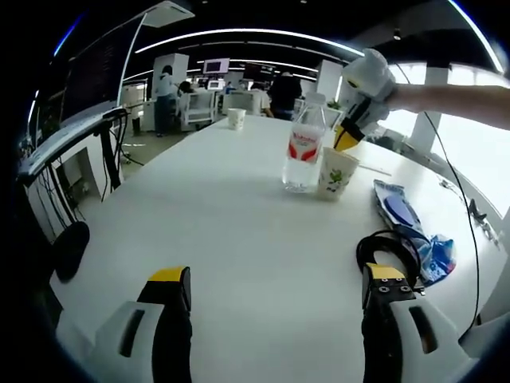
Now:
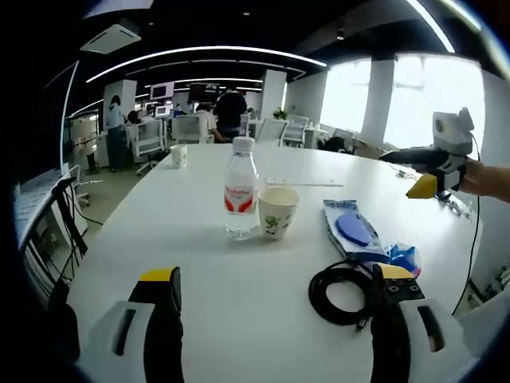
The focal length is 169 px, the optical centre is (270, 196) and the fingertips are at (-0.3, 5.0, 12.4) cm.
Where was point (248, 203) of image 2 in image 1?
[311, 153]
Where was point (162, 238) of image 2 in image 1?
[213, 180]
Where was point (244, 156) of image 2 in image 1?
[315, 108]
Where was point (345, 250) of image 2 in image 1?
[394, 223]
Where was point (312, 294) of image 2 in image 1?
[359, 254]
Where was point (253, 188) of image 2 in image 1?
[319, 139]
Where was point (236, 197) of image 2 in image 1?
[301, 144]
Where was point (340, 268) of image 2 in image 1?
[387, 238]
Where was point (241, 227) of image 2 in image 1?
[297, 181]
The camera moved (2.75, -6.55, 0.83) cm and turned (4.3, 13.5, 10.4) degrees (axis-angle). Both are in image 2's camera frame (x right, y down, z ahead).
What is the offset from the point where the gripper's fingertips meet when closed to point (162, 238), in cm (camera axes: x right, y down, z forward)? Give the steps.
In image 1: (213, 180)
Lens distortion: too large to triangulate
Estimated depth ~ 26.9 cm
Right of the camera ~ -20.6 cm
Down from the camera ~ 8.0 cm
Offset = (right, down, depth) - fingertips = (-20.6, 8.0, 26.9) - (-0.3, 5.0, 12.4) = (-20.3, 3.0, 14.5) cm
Between the fingers? no
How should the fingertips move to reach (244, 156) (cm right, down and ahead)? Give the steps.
In image 1: (315, 108)
Lens distortion: too large to triangulate
Estimated depth ~ 23.9 cm
Right of the camera = (x - centre x) * depth / focal length = (244 - 270) * 23.9 / 169 = -3.7 cm
Down from the camera = (y - centre y) * depth / focal length = (156 - 196) * 23.9 / 169 = -5.7 cm
Offset = (right, down, depth) - fingertips = (-3.7, -5.7, 23.9) - (-0.3, 5.0, 12.4) = (-3.4, -10.7, 11.5) cm
Between the fingers? no
